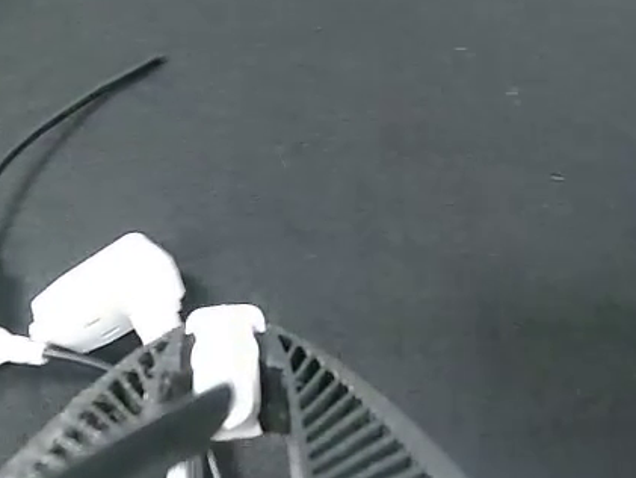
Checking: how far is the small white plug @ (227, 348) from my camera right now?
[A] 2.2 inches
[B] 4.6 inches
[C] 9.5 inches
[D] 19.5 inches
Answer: B
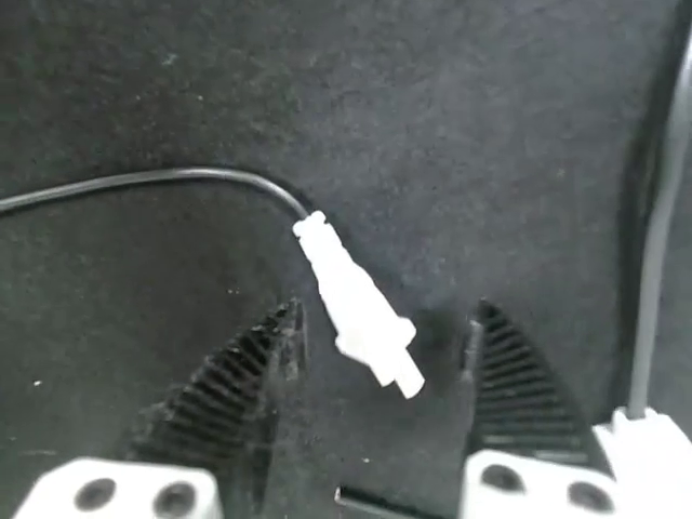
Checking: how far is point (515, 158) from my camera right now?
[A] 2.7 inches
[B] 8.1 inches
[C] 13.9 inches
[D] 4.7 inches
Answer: D
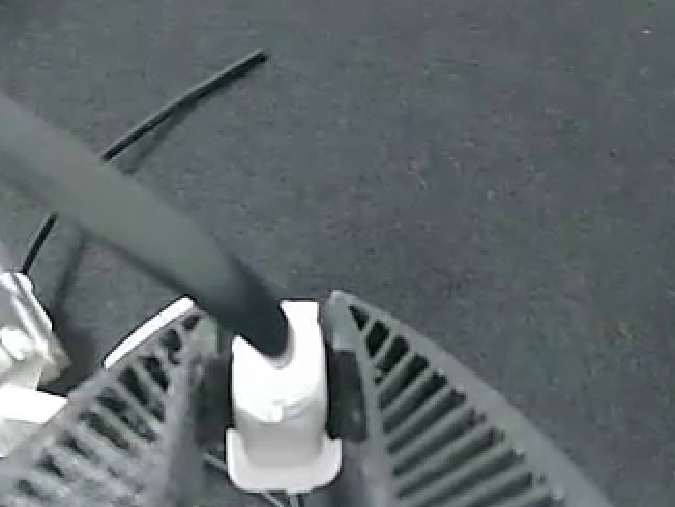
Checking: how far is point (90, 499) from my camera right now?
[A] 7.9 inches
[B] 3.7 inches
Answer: B
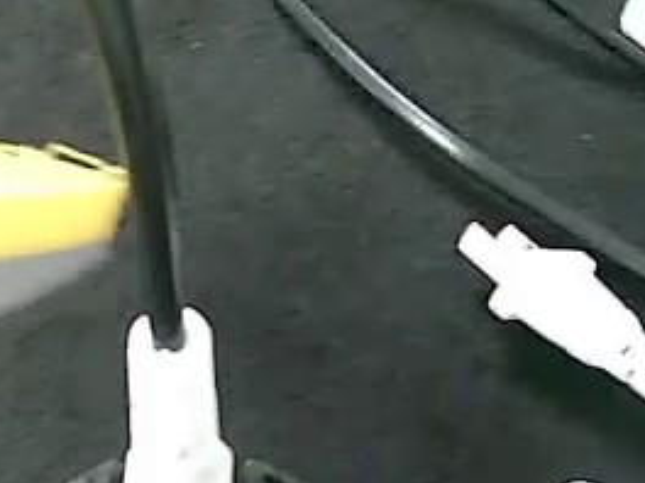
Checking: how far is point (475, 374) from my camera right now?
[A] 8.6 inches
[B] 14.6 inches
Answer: A
